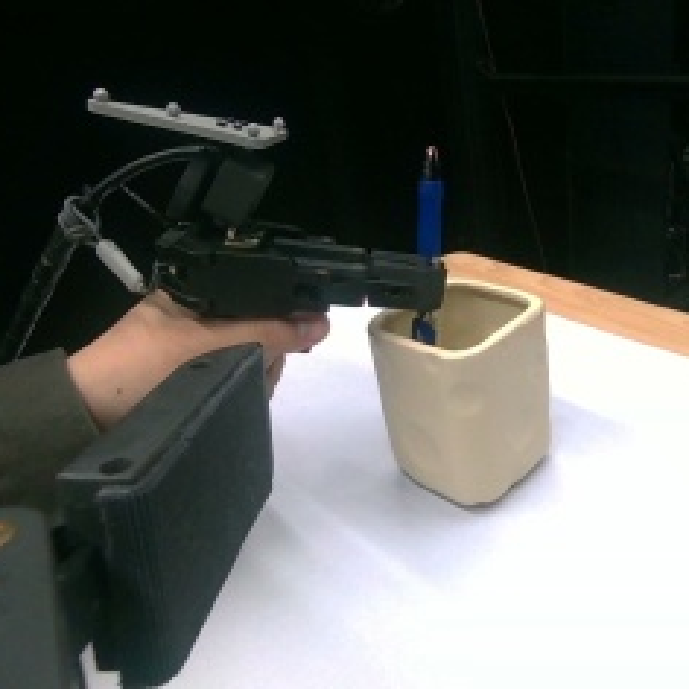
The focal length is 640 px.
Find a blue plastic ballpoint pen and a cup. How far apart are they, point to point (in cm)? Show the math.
Blue plastic ballpoint pen: pixel (430, 173), depth ≈ 31.8 cm
Cup: pixel (462, 386), depth ≈ 32.4 cm
Gap in the image plane ≈ 10.8 cm
Depth gap = 32.4 - 31.8 = 0.6 cm
Total distance = √(gap in the image plane² + depth gap²) = √(10.8² + 0.6²) = 10.8 cm
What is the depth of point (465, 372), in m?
0.320
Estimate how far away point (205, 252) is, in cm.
28.4
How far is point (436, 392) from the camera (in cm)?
33.2
